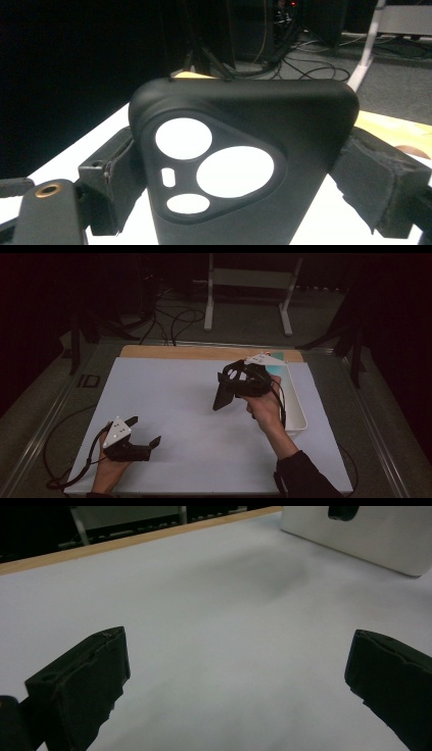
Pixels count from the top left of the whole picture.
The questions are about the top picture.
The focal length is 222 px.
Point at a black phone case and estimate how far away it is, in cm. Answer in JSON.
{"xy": [239, 168], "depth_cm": 8.0}
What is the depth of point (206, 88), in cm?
6.9
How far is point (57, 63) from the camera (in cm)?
89.1
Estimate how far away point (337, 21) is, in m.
1.373
